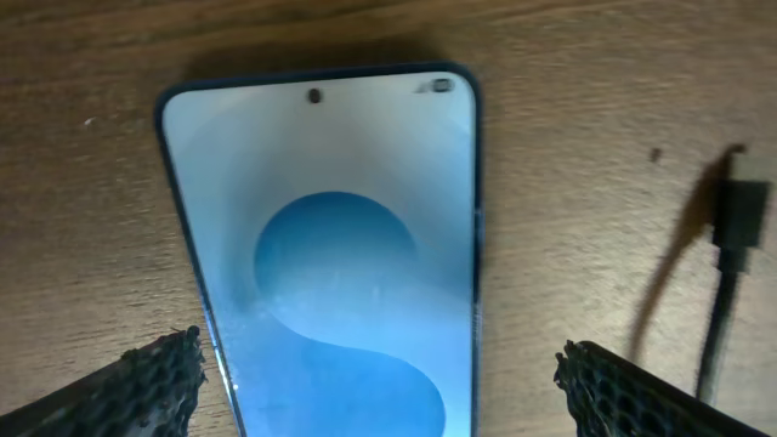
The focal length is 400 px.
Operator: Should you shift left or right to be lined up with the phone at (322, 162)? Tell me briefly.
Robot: Left, that's it.
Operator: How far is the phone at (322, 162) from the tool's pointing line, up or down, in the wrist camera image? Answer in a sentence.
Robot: I'd say 4.3 cm up.
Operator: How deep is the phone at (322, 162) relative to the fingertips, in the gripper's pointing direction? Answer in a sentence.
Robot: It's 2.0 cm.
